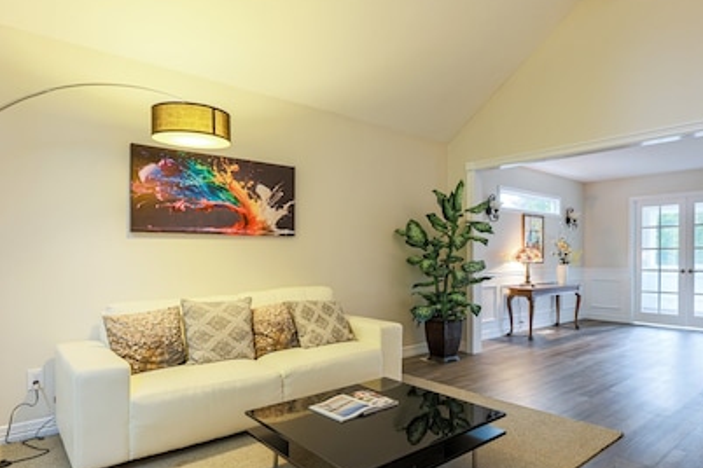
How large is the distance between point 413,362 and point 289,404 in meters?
2.47

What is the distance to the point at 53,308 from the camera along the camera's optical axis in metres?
3.13

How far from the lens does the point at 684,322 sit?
20.6 ft

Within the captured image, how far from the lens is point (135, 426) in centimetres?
249

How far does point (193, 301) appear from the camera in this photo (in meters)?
3.30

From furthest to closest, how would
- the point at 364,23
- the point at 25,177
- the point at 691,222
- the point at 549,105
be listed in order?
the point at 691,222 → the point at 549,105 → the point at 364,23 → the point at 25,177

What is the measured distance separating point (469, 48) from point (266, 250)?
2.65 metres

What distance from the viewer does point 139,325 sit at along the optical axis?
9.84 feet

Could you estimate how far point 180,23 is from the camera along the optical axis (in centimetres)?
329

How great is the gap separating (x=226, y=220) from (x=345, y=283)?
1.33m

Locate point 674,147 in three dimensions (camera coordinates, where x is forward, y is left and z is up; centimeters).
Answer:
(517, -400, 107)

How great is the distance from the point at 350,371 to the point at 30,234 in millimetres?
2229

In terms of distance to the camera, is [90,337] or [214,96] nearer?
[90,337]

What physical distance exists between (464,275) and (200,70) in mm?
3136

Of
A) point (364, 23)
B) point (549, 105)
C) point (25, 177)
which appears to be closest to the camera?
point (25, 177)

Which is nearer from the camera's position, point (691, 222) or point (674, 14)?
point (674, 14)

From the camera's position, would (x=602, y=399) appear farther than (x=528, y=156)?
No

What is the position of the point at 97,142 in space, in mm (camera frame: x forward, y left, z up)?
(3343, 1690, 605)

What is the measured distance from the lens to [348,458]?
182 centimetres

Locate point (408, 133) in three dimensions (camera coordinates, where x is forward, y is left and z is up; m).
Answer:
(5.05, -0.67, 1.10)

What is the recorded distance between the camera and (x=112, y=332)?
295 cm

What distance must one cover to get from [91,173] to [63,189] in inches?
7.7

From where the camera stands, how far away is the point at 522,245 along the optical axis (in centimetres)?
655
